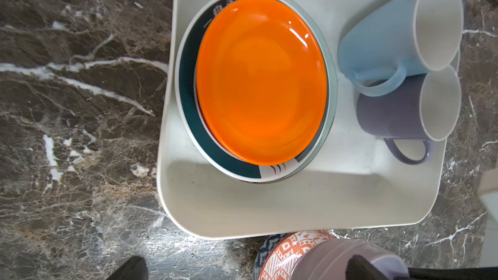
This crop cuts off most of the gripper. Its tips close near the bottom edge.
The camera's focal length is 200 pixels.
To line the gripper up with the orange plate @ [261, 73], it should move 1.9 cm to the right and 6.3 cm up.
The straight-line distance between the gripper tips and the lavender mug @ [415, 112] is 26.2 cm.
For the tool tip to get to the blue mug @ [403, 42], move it 15.9 cm to the right, 9.0 cm up and 16.1 cm forward.
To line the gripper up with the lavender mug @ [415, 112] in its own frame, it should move 20.1 cm to the right and 2.2 cm up.
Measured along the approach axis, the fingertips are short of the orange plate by 16.0 cm.
